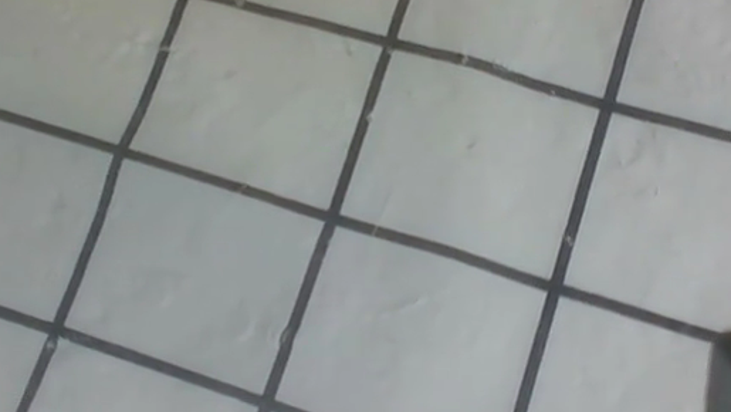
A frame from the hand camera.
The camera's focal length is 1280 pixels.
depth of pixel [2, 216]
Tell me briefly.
Approximately 0.280m.
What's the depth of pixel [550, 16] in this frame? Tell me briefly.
It's 0.276m away.
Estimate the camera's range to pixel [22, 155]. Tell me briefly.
I'd estimate 0.283m.
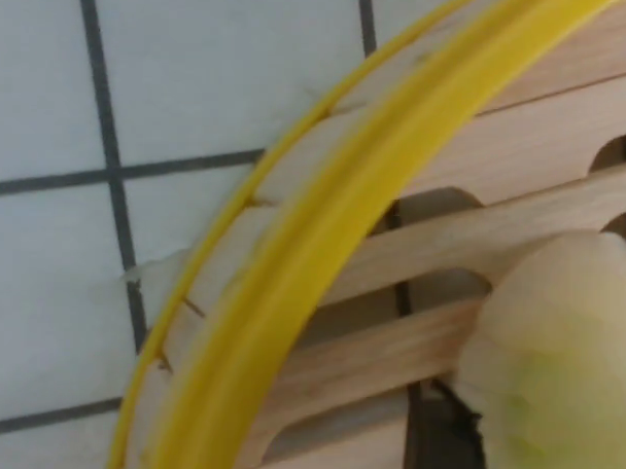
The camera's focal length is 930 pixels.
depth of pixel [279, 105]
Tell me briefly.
Approximately 0.167m.
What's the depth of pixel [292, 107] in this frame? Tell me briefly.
It's 0.168m away.
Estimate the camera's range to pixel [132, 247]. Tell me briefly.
I'd estimate 0.162m.
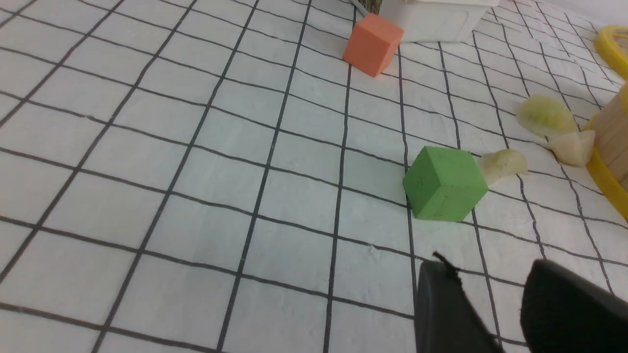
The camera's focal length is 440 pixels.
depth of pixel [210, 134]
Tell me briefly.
Approximately 0.286m.
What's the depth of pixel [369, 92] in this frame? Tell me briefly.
It's 0.381m away.
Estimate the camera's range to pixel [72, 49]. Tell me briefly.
I'd estimate 0.300m.
